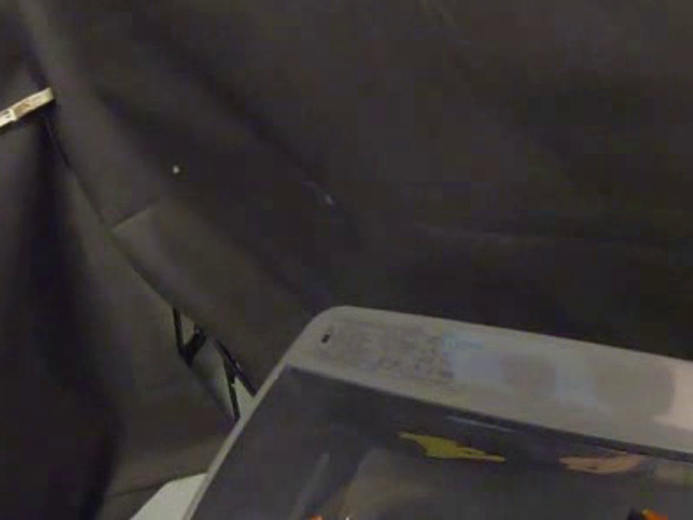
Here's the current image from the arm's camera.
Is point (41, 258) or point (406, 274) the nearer one?
Point (406, 274).

Quick one: depth of point (115, 372)? I need it in inches. Roughly is fine.
Roughly 45 in.

Depth-wise, which is further back, point (330, 203) or point (358, 9)?
Point (330, 203).

Tell me if point (159, 346) is beyond 100 in from the camera. Return a boolean.
False

what's the real distance point (358, 9) to point (41, 258)
I need it in inches. Roughly is fine.
Roughly 31 in.

What distance separates point (321, 11) from the camera? I need it in inches. Roughly is fine.
Roughly 17 in.

